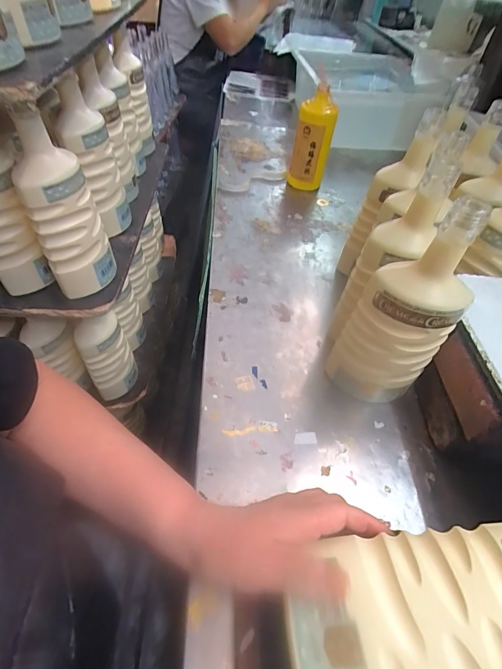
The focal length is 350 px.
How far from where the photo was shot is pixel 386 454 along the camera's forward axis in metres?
0.411

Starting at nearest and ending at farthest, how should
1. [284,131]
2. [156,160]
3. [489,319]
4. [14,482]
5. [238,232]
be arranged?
1. [14,482]
2. [489,319]
3. [238,232]
4. [156,160]
5. [284,131]

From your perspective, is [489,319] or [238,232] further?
[238,232]

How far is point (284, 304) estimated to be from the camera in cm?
56.2

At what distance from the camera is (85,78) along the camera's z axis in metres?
0.533

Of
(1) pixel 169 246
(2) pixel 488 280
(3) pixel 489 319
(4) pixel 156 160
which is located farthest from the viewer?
(1) pixel 169 246

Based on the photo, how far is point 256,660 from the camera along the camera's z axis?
0.254m

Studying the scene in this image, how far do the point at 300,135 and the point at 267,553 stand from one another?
2.351 feet

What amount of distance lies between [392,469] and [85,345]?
491 millimetres

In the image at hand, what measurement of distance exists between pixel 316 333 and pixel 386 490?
0.229m

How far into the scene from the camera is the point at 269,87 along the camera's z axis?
1074 mm

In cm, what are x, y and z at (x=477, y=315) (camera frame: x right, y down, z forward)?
(26.0, -2.1, 41.0)

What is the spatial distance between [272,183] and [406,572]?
2.504ft

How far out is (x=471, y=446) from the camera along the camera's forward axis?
16.16 inches

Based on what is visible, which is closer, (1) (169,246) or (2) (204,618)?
(2) (204,618)

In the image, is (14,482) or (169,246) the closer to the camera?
(14,482)

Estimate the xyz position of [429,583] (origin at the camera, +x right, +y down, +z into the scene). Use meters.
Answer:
(0.108, 0.151, 0.210)

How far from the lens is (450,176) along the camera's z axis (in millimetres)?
353

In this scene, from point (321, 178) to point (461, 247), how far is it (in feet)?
1.805

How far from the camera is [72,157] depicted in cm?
41.8

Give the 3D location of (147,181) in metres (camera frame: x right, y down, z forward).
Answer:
(-0.219, -0.322, 0.732)

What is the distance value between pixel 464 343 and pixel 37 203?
50.6 centimetres

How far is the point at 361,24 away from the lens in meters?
0.724
